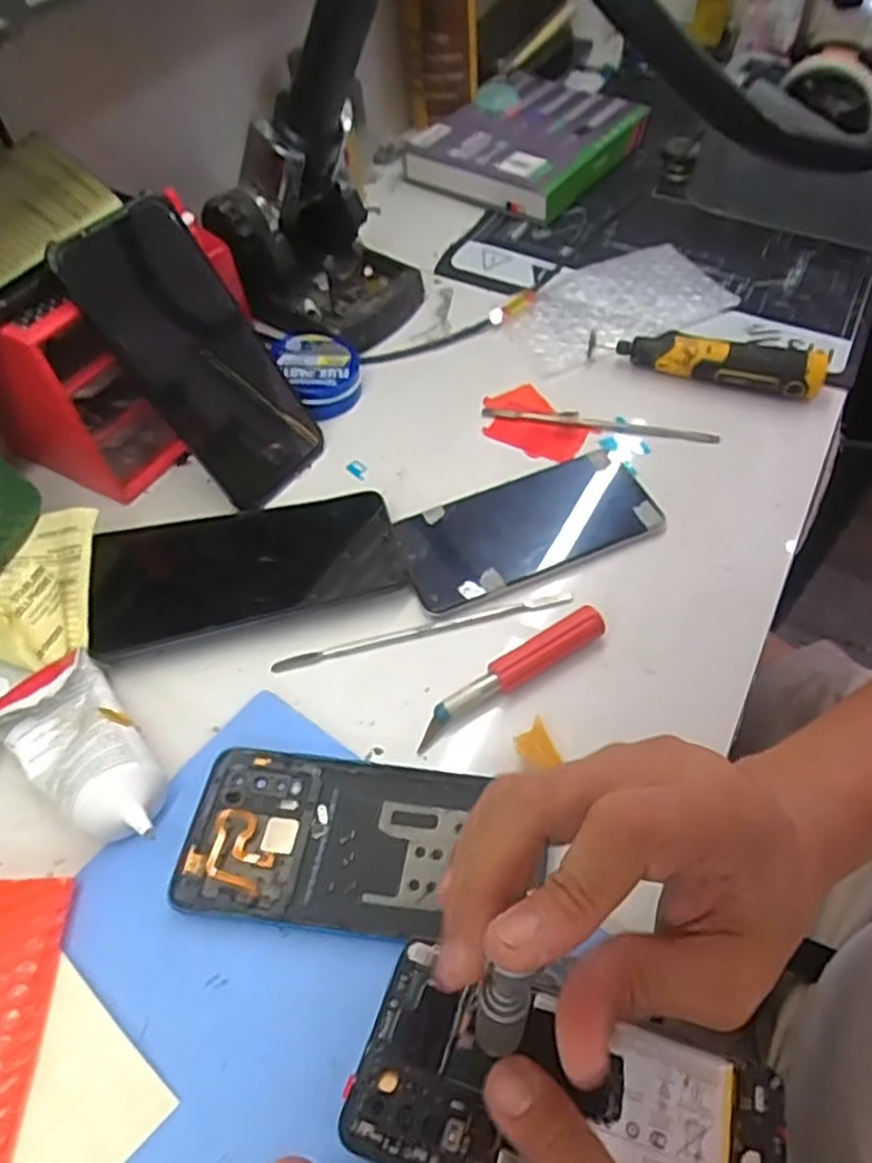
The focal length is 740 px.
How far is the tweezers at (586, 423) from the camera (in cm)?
50.4
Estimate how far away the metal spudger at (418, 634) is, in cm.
41.1
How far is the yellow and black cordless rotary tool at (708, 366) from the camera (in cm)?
52.5
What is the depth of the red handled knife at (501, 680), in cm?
38.8
